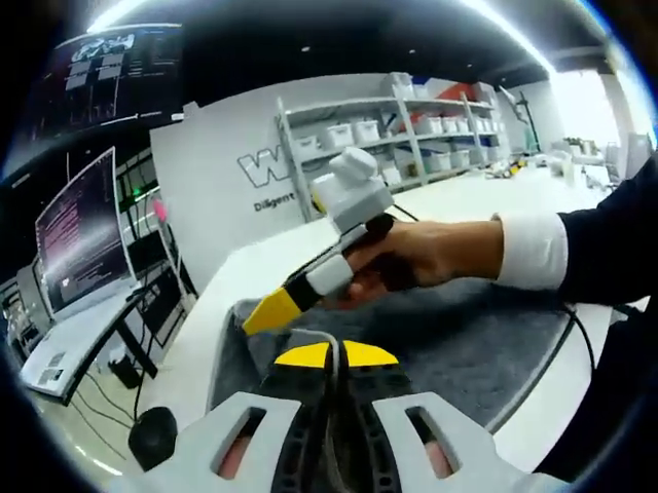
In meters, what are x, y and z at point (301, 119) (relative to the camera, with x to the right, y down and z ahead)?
(-0.374, -1.528, 2.330)

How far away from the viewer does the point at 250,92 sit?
2.306m

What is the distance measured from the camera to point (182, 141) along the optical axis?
2117 millimetres

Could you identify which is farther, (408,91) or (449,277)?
(408,91)

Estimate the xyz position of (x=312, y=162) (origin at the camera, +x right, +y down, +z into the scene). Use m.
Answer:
(-0.274, -1.101, 2.772)

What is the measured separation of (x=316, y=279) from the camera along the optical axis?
0.194 metres

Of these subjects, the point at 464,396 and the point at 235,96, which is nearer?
the point at 464,396

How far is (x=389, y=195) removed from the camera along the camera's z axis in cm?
20.4

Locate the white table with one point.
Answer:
(267,267)

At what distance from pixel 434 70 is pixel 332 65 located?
6.631 feet

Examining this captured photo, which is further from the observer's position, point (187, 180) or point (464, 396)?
point (187, 180)

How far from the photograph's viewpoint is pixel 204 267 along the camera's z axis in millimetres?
2488

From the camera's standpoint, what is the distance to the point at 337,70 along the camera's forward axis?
8.097ft

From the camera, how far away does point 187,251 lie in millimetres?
2374

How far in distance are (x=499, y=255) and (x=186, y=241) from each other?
2992 millimetres

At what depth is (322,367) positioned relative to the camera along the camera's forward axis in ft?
0.274

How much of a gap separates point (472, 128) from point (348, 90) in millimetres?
2170

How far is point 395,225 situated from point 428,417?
174mm
